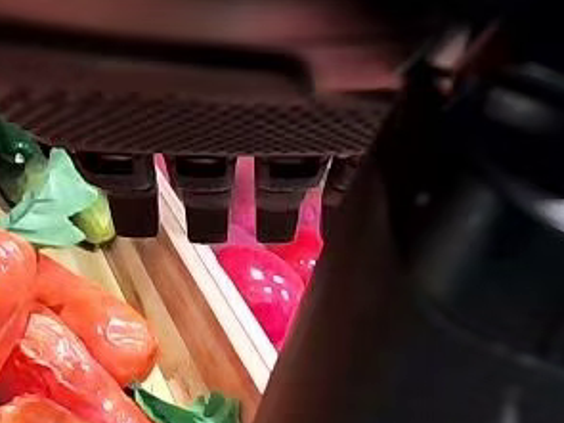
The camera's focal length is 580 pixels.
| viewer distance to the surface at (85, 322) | 23 centimeters. |
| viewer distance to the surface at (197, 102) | 7 centimeters. |
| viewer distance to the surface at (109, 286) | 34 centimeters. |
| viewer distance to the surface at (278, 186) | 14 centimeters. |
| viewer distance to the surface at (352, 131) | 7 centimeters. |
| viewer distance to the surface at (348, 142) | 8 centimeters. |
